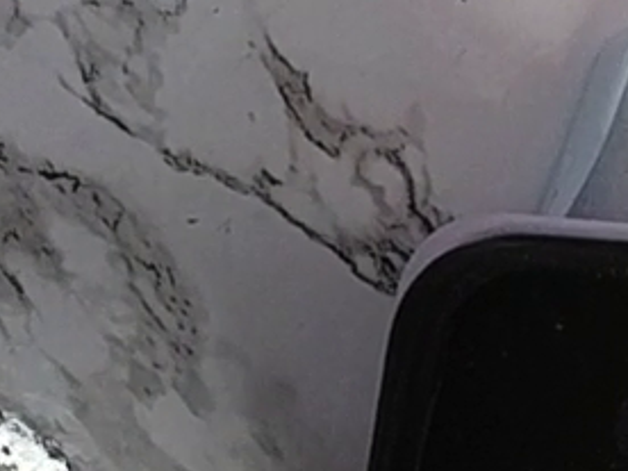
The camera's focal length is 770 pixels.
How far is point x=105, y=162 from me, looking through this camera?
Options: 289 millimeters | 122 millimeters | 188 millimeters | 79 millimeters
122 millimeters

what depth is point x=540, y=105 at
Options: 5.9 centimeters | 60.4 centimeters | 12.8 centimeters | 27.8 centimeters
12.8 centimeters

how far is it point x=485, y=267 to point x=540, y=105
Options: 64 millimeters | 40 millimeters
40 millimeters

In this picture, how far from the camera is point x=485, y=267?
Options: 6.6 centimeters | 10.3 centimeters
10.3 centimeters

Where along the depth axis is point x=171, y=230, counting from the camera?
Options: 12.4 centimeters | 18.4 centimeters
12.4 centimeters

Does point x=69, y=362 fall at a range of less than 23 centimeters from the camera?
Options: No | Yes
Yes

